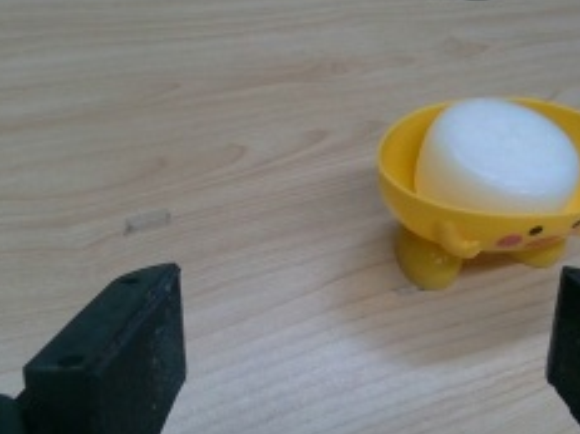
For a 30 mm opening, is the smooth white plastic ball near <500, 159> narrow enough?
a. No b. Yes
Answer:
a.
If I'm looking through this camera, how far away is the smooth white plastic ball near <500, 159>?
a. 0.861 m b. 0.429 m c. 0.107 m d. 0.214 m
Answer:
d.
